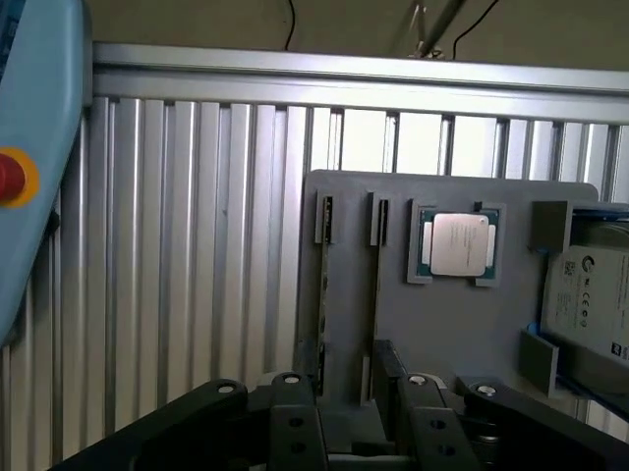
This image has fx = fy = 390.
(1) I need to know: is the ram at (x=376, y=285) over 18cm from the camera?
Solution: yes
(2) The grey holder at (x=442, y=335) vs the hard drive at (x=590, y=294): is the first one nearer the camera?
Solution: no
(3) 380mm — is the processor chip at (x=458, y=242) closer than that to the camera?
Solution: yes
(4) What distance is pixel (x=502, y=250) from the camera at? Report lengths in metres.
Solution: 0.263m
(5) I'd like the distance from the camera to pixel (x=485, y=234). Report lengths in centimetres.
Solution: 26.0cm
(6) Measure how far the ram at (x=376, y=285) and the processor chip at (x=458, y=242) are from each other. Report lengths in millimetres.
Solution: 62mm
